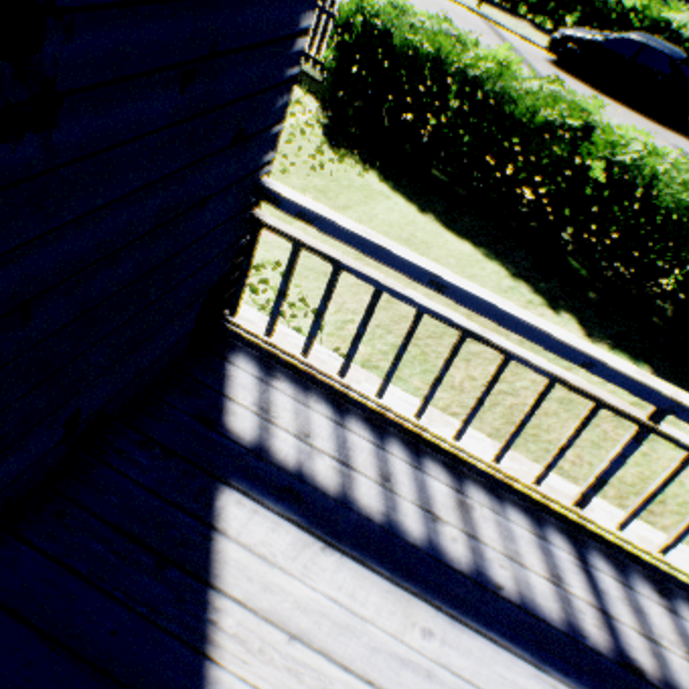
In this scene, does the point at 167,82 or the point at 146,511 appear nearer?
the point at 167,82

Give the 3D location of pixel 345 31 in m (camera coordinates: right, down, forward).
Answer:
(0.02, -4.87, 9.81)

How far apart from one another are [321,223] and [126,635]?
2.10 m

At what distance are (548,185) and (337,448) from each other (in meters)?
6.60

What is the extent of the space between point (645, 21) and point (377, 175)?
19196 millimetres

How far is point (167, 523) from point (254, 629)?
2.03 feet

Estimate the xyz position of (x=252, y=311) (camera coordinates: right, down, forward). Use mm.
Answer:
(-599, -229, 4245)

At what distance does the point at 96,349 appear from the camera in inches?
109

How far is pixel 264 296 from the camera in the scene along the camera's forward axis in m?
6.10

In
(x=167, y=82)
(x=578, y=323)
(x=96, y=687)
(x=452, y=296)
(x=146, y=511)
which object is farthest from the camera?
(x=578, y=323)

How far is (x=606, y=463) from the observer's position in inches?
139

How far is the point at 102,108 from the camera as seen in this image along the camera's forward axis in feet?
6.54

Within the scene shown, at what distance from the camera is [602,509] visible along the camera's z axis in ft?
12.8

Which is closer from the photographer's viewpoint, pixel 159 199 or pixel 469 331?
pixel 159 199

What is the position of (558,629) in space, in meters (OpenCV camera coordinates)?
(1.07, 1.41, 3.29)

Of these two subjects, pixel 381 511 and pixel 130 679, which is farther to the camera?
pixel 381 511

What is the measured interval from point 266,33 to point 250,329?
1827 millimetres

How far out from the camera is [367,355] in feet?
19.5

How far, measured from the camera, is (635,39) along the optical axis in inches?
707

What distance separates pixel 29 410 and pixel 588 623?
2853 mm

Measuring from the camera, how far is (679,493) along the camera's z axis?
5.89 meters

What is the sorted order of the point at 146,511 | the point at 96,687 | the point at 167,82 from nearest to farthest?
the point at 167,82 < the point at 96,687 < the point at 146,511

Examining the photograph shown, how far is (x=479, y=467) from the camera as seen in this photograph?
386cm
